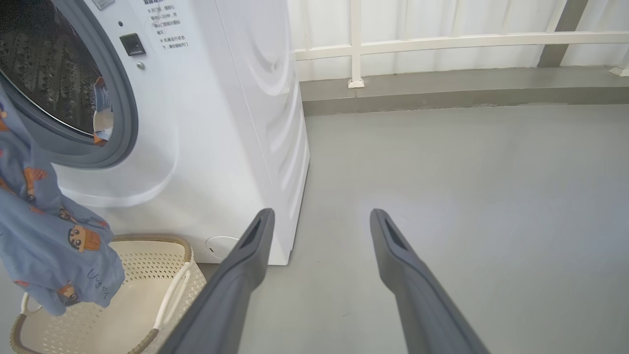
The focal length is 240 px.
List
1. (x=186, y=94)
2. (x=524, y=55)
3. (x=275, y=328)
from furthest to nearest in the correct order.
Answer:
1. (x=524, y=55)
2. (x=275, y=328)
3. (x=186, y=94)

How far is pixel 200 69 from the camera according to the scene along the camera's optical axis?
0.806 ft

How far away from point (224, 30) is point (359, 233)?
17.98 inches

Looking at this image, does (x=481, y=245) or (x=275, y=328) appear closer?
(x=275, y=328)

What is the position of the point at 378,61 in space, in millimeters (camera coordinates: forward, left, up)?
(1085, -291, 530)

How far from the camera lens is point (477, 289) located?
419mm

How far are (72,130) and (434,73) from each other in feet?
4.13

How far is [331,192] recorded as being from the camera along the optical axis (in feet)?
2.19

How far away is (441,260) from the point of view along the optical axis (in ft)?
1.54

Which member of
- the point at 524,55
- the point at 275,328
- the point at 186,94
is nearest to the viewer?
the point at 186,94

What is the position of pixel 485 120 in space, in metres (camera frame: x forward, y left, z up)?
(0.846, -0.612, 0.206)

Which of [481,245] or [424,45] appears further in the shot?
[424,45]

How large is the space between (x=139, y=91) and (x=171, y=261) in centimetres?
34.6

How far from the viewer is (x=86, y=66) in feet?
1.72

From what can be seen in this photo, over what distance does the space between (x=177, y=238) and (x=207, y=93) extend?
30.2 cm

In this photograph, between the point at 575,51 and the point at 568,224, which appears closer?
the point at 568,224

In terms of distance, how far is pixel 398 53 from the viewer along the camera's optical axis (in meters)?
1.06

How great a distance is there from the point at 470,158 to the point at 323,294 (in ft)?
1.88

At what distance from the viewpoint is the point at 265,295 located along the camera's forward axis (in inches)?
18.33

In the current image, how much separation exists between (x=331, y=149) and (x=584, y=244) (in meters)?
0.65

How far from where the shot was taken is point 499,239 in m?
0.48

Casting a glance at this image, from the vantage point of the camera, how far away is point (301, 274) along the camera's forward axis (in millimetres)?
491

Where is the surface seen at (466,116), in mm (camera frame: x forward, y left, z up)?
(885, -567, 231)
